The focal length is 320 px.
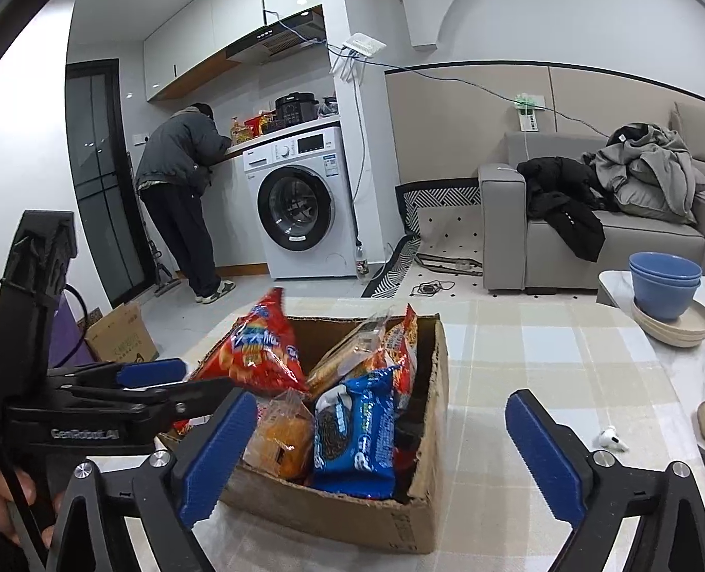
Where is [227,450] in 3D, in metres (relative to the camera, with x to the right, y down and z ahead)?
(-0.040, 0.050, 0.082)

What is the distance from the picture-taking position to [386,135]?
2397mm

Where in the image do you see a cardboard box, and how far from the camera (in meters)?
(434, 413), 0.177 meters

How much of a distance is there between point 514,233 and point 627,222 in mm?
703

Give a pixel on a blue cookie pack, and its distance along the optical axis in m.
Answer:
[357,433], 0.157 m

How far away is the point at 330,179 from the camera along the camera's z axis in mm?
2043

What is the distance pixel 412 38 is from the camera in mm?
2199

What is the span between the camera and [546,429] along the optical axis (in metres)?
0.073

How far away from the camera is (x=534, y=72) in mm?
1919

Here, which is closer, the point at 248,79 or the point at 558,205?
the point at 558,205

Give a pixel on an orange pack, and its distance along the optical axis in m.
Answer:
[284, 433], 0.171 m

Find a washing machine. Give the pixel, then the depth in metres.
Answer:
(300, 203), 2.238 metres

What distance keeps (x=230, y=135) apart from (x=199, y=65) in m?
0.828

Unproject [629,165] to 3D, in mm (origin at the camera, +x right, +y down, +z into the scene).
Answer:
(1651, -789, 1262)

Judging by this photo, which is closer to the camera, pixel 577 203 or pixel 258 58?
pixel 577 203

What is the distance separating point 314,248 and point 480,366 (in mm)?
2061

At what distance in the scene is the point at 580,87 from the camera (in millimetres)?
1775

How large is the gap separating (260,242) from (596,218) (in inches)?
92.51

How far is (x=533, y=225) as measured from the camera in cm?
125.1

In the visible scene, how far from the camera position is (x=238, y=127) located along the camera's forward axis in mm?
2394

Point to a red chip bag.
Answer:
(259,351)

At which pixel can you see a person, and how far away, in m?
(181, 197), 1.910 m

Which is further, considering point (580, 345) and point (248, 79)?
point (248, 79)
